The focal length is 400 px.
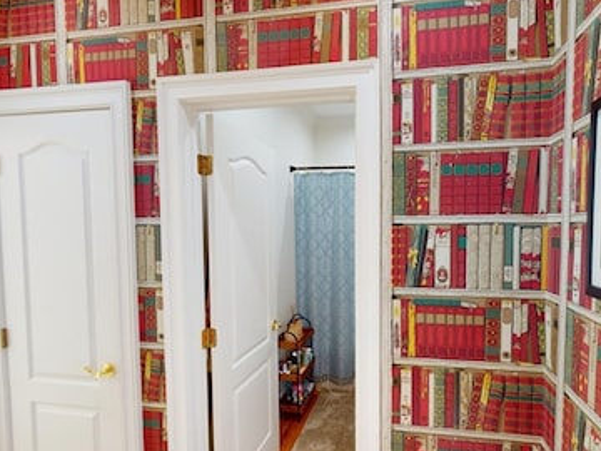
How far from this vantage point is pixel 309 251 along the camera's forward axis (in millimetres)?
3387

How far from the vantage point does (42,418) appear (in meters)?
1.90

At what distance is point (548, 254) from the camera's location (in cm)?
124

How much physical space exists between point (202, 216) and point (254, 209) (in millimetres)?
443

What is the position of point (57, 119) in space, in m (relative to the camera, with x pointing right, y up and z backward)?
(-1.00, 0.44, -1.82)

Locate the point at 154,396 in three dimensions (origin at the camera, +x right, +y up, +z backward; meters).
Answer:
(-0.61, -0.74, -1.75)

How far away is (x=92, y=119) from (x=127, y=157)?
0.75ft

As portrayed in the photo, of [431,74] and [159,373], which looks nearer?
[431,74]

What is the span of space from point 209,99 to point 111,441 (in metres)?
1.52

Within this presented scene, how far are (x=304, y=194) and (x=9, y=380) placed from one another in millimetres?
2171

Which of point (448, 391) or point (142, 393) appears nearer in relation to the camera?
point (448, 391)

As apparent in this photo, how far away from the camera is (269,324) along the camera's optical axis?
2.34 metres

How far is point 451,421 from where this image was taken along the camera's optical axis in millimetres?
1352

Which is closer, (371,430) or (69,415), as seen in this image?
(371,430)

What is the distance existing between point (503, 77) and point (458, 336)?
916mm

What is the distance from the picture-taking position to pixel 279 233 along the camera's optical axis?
2.72 meters

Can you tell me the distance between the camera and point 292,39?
1.53 meters

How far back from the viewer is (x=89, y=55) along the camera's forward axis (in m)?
1.80

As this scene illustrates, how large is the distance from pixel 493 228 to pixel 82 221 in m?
1.67

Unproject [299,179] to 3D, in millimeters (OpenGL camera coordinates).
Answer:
(21, 371, -3333)

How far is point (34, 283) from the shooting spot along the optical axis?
1.89 meters
